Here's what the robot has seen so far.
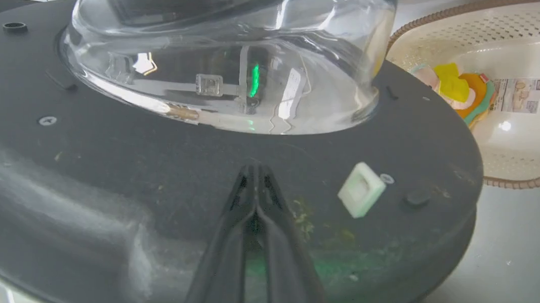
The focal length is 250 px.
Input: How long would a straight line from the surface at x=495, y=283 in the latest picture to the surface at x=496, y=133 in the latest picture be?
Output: The distance is about 28.0 centimeters.
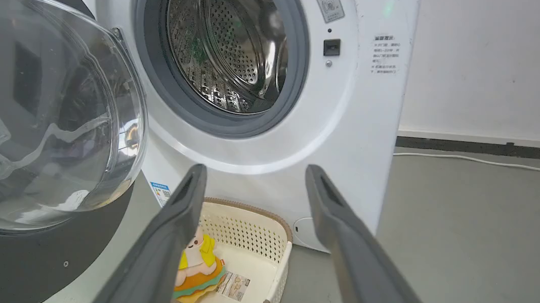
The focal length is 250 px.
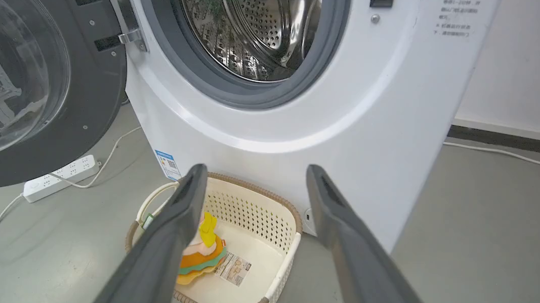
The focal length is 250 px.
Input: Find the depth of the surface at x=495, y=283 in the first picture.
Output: Estimated at 47.1 centimeters.
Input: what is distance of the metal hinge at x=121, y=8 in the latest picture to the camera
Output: Depth: 41.2 centimeters.
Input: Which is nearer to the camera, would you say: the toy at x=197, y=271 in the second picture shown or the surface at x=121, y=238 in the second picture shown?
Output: Pretty sure it's the toy at x=197, y=271 in the second picture shown.
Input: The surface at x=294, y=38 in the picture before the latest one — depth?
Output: 35.9 centimeters from the camera.
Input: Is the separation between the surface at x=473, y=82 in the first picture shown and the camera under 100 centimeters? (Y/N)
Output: Y
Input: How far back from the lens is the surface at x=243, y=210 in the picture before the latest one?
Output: The depth is 56.7 centimeters.
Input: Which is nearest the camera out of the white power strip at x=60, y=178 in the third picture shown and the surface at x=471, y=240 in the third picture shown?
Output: That would be the surface at x=471, y=240 in the third picture shown.
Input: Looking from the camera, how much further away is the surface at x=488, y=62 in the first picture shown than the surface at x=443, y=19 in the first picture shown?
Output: Roughly 6.4 centimeters.
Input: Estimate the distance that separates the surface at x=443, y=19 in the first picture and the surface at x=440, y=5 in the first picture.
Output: About 2.8 centimeters apart.
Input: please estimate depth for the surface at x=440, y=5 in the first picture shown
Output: Depth: 36.5 centimeters.
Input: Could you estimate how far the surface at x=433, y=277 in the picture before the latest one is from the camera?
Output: Roughly 54.7 centimeters.
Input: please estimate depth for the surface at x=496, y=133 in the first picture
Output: Looks like 44.7 centimeters.
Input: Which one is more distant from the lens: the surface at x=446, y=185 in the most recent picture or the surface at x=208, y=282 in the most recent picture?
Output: Probably the surface at x=446, y=185 in the most recent picture.
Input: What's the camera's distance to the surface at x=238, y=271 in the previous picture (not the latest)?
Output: I'd say 58.5 centimeters.
